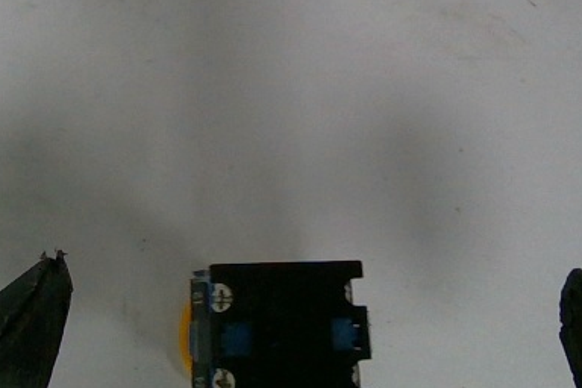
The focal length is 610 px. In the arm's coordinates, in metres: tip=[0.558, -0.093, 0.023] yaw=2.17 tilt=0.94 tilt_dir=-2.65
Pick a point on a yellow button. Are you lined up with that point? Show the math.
Yellow button: pixel (282, 341)
Going straight down, the gripper lands at: (281, 283)
Offset right in the picture ~ 0.000 m
Offset up in the picture ~ -0.011 m
Picture right, in the arm's axes = (cos(yaw), sin(yaw)) = (cos(2.17), sin(2.17)) = (-0.564, 0.826)
Picture up, in the arm's axes = (-sin(yaw), cos(yaw)) = (-0.826, -0.564)
Move = offset right * picture right + offset up * picture up = 0.000 * (-0.564, 0.826) + (-0.011) * (-0.826, -0.564) = (0.009, 0.006) m
Goal = tip + move = (0.558, -0.093) + (0.009, 0.006) = (0.567, -0.087) m
Length of the move = sqrt(0.009**2 + 0.006**2) = 0.011 m
Lined up (within 0.02 m)? 0.011 < 0.02, so yes
